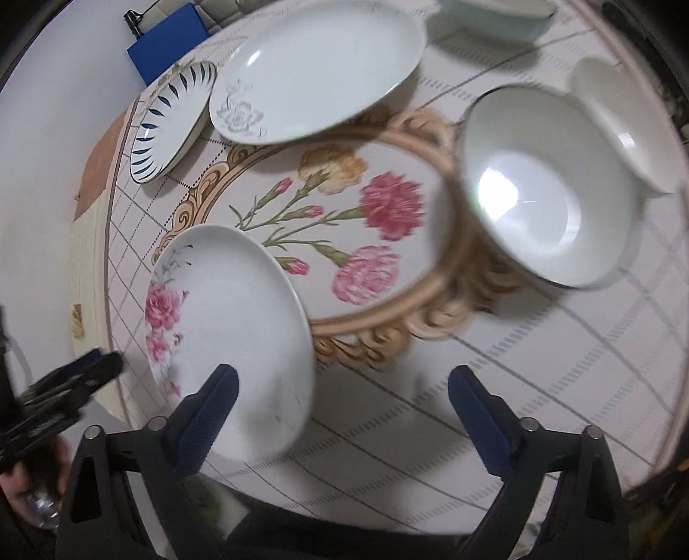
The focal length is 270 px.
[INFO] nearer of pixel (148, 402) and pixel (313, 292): pixel (313, 292)
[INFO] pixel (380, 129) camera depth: 15.7 centimeters
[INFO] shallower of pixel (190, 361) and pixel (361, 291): pixel (361, 291)
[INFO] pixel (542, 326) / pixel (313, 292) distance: 15.1 centimeters
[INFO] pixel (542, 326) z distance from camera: 12.8 centimeters
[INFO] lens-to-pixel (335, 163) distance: 16.6 centimeters
